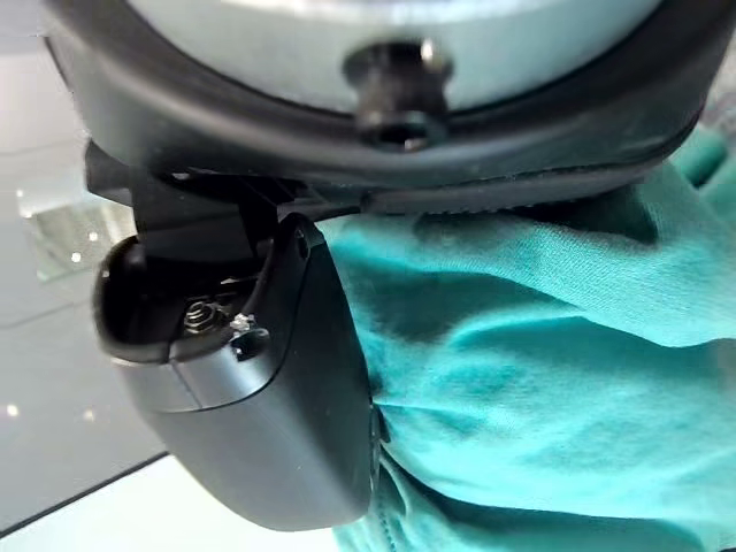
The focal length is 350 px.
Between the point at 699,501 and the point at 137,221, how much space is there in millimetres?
161

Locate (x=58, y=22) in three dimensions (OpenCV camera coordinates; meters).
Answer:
(-0.040, -0.033, 0.042)

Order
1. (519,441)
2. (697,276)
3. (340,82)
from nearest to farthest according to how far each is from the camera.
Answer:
(340,82) < (697,276) < (519,441)

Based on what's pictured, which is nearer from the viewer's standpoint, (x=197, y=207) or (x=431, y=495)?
(x=197, y=207)

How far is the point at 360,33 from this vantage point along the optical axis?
0.130ft

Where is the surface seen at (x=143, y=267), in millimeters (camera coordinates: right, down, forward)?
(-43, -2, 64)

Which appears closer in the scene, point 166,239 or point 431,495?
point 166,239

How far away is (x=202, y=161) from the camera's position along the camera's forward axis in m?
0.052

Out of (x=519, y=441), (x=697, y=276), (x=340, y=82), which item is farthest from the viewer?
(x=519, y=441)

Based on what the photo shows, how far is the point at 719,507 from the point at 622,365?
66 millimetres

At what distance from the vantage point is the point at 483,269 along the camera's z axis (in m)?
0.078

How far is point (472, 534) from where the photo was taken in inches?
4.46

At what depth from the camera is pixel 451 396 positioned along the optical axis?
9.1 cm

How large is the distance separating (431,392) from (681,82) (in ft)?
0.255

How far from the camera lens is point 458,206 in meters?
0.067

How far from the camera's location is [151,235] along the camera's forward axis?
61 mm

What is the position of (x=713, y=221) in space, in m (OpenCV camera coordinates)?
(0.067, -0.012, 0.068)

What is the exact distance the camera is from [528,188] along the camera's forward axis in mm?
62

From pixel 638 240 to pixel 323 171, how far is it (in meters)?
0.061

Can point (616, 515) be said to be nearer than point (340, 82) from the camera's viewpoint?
No

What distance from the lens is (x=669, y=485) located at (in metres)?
0.098

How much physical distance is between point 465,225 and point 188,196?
55 mm

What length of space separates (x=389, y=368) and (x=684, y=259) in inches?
2.69
